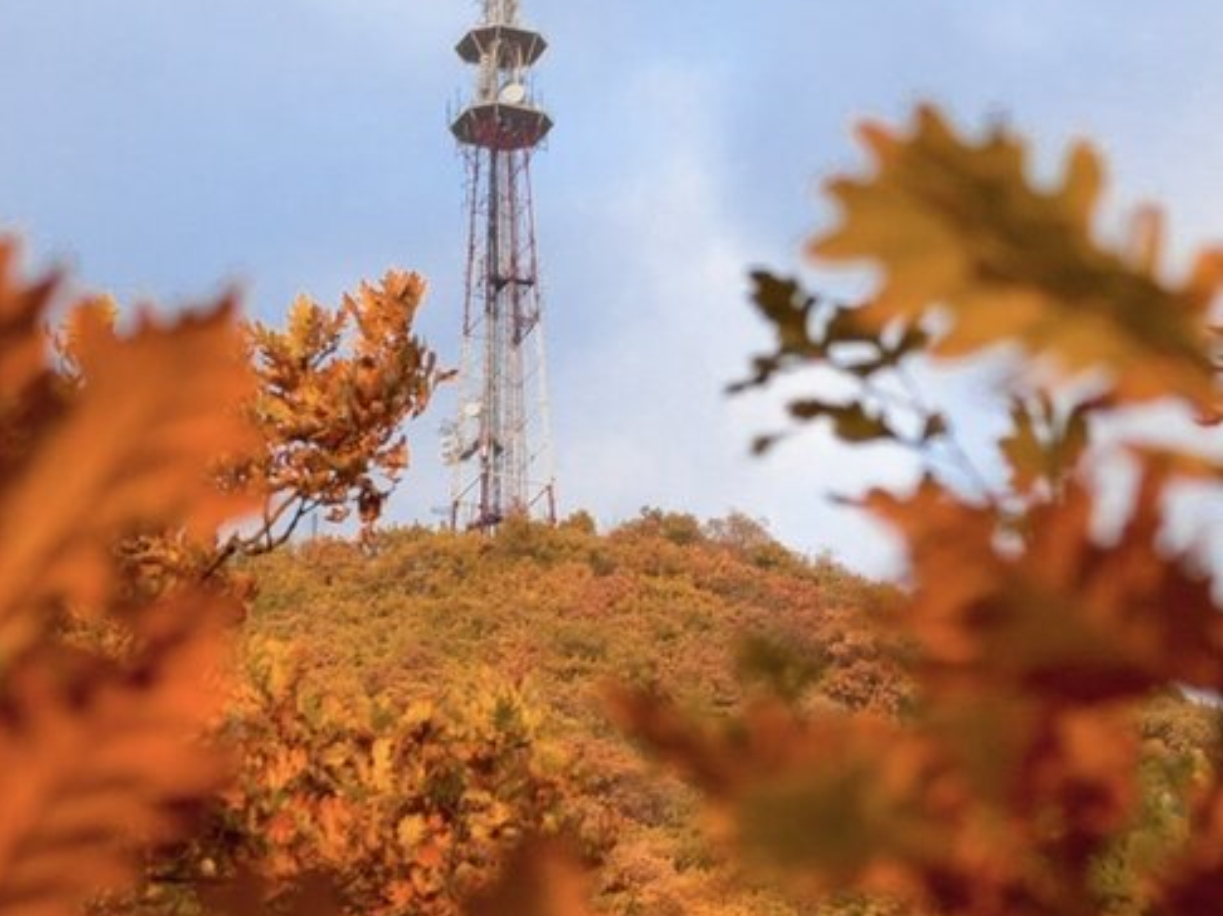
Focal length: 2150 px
the yellow leaf located at x=1020, y=260 z distance from camera (inches): 21.8
pixel x=1118, y=268 distance from viewpoint (inches): 21.6
pixel x=1158, y=580 camera distance (inches): 22.9
the yellow leaf located at x=1020, y=260 → pixel x=1158, y=580 length (inches): 3.9
